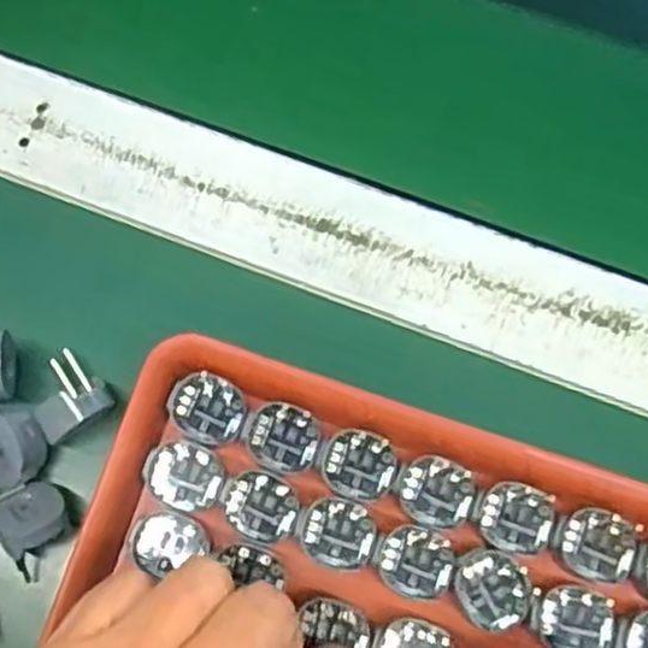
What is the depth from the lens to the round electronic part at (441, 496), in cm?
31.5
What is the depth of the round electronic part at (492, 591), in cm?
30.6
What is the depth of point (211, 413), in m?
0.320
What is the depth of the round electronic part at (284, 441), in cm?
31.9
